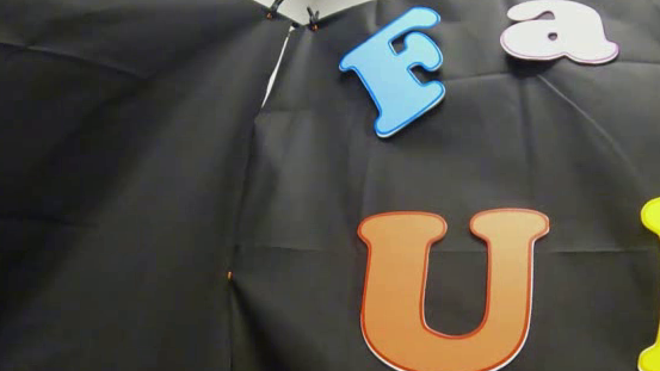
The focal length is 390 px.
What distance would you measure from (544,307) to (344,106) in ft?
2.028

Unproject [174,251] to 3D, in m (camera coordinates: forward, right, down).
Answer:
(0.688, -0.307, 0.130)

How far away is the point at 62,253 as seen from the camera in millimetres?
547

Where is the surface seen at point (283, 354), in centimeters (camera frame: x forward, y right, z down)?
(60.3, -9.1, 33.4)

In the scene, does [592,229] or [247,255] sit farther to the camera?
[247,255]

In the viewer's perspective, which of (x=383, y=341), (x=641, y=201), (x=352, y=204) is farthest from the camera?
(x=352, y=204)

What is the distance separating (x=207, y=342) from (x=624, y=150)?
2.746 ft

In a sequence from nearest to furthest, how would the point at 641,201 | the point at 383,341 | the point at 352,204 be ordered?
1. the point at 641,201
2. the point at 383,341
3. the point at 352,204

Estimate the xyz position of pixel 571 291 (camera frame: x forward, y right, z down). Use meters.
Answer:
(0.429, 0.335, 0.154)

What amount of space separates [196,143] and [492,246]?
0.626 metres

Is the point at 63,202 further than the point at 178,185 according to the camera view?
No

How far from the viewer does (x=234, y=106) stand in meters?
0.867

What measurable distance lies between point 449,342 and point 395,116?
1.607ft

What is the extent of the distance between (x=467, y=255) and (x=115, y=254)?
2.026ft

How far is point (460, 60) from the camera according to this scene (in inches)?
27.79

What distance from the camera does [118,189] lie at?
0.650 meters

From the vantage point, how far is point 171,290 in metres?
0.655

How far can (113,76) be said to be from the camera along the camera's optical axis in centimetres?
67.0

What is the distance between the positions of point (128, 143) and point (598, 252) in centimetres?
84.3

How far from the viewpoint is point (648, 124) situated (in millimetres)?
433

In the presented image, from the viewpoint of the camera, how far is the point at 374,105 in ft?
2.596

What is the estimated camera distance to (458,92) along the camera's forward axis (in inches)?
26.78

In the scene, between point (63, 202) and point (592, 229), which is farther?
point (63, 202)
